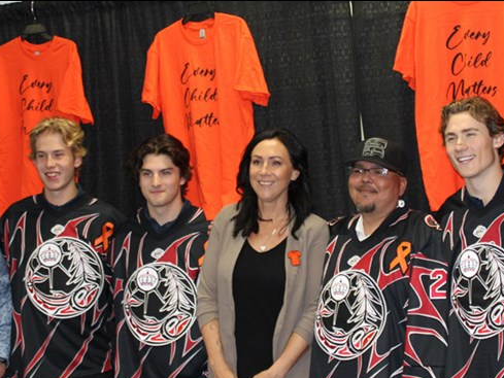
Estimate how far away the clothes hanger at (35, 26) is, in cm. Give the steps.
Edge pixels: (29, 2), (49, 40)
Physical span ≈ 21.3 cm
Span in the image = √((49 - 29)² + (40 - 2)²) = 43 px
Focal length ≈ 810 px
Distance = focal length · physical span / span in the image = 810 · 21.3 / 43 = 401.2 cm
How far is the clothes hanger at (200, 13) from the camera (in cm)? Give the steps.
Edge pixels: (183, 15), (214, 12)
Physical span ≈ 14.5 cm
Span in the image = √((214 - 183)² + (15 - 12)²) = 31 px
Distance = focal length · physical span / span in the image = 810 · 14.5 / 31 = 378.9 cm
